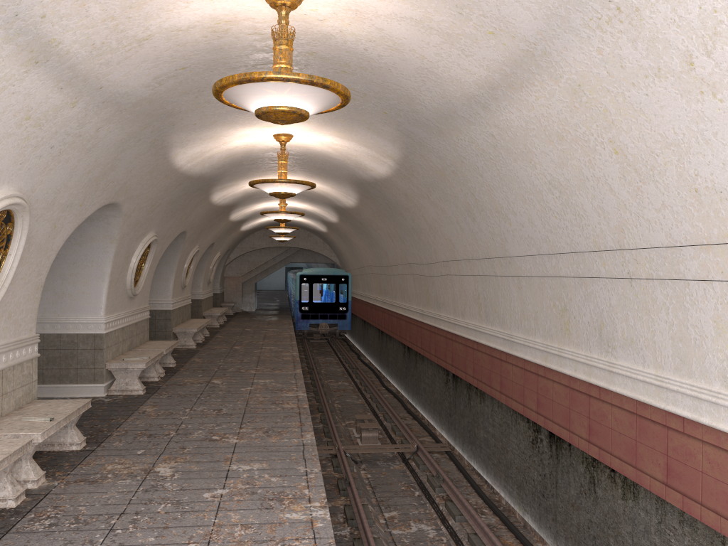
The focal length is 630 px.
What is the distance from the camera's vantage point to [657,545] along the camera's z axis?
4.96 meters

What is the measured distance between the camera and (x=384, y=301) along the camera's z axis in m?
17.6

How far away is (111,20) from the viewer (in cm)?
440

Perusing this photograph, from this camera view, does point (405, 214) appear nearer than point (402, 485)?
No

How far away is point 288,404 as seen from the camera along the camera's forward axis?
9.35 meters

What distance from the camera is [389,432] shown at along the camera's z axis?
472 inches

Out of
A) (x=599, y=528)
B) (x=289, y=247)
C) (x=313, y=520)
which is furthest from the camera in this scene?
(x=289, y=247)

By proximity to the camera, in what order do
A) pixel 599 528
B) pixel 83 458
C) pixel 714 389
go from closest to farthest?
pixel 714 389
pixel 599 528
pixel 83 458

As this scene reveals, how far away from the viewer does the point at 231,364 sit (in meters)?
13.2

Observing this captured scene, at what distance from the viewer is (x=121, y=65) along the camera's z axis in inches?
203

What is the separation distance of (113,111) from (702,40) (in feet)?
16.3

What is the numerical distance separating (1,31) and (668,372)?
16.5ft

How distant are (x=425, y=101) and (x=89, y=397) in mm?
6895

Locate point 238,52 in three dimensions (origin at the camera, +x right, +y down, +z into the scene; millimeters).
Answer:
(-1150, -2017, 5778)

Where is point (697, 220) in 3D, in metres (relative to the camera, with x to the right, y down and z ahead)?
(2.12, -0.34, 4.01)

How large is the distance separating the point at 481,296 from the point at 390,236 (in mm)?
5294

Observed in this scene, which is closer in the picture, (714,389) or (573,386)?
(714,389)

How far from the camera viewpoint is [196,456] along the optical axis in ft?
21.9

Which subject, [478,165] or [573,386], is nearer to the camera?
[573,386]

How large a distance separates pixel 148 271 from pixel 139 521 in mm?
8247

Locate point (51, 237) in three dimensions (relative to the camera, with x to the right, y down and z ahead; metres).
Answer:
(-3.41, -0.38, 6.88)

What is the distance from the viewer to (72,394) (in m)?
9.71

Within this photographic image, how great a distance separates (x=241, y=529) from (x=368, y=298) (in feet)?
53.1
